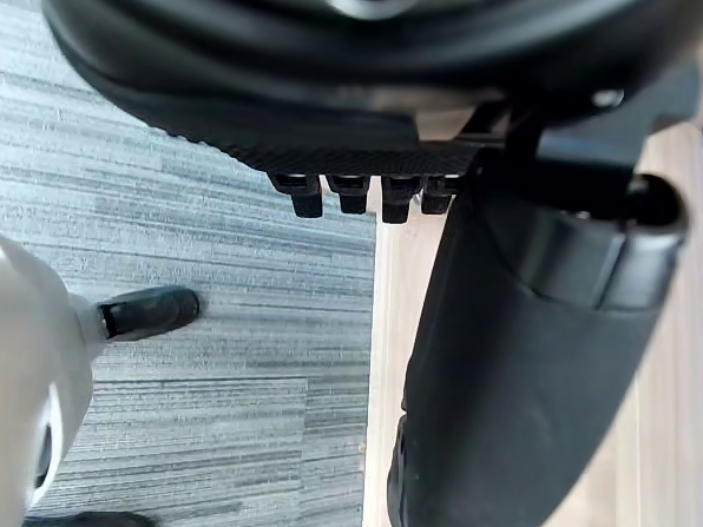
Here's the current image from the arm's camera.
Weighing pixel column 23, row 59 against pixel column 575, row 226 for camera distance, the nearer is pixel column 575, row 226.
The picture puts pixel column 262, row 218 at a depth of 594 millimeters.
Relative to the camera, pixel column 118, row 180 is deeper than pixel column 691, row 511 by 294 millimeters.
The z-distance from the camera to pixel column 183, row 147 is 564 millimeters.
